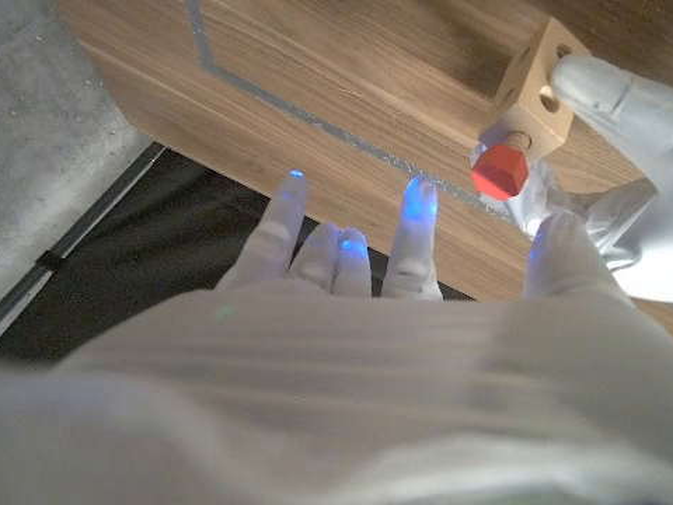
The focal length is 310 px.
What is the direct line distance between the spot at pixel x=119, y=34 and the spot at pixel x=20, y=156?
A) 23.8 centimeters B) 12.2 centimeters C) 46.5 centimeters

A)

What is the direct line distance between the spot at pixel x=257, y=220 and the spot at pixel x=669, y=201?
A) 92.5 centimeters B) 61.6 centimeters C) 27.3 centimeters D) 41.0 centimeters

B)

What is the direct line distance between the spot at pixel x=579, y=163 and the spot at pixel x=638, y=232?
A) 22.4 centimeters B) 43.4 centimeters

A)

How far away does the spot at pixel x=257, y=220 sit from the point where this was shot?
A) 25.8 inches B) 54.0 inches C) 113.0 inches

A)

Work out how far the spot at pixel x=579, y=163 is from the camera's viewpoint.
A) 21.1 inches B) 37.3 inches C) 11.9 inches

C)

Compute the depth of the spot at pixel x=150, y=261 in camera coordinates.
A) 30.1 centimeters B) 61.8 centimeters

B)

